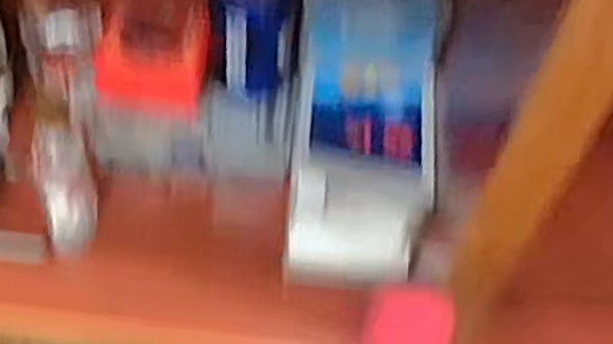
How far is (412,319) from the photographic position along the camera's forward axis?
0.303 metres

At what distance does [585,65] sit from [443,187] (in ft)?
0.689

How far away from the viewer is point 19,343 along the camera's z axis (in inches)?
34.22

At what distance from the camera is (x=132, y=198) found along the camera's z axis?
720 millimetres

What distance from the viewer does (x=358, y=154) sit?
58.3 cm

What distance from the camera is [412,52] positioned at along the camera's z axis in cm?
59.5

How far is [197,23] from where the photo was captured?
2.186 ft

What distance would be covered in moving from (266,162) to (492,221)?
25.7 centimetres

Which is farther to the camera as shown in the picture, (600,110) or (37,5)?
(37,5)

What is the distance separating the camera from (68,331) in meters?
0.907

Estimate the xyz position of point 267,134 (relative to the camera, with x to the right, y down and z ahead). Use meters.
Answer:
(-0.031, -0.029, 0.670)

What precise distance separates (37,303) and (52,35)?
0.361 meters

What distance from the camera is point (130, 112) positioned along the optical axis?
2.165ft

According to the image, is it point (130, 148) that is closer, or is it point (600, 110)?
point (600, 110)

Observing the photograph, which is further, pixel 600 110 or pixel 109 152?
pixel 109 152

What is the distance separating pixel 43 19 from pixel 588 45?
45.0 cm

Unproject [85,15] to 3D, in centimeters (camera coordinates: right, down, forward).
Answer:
(-17.7, -12.6, 66.5)

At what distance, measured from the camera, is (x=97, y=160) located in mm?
701

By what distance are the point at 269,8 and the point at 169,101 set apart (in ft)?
0.377

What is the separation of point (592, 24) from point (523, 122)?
0.195ft

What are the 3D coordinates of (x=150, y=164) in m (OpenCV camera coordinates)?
(-0.129, -0.007, 0.687)
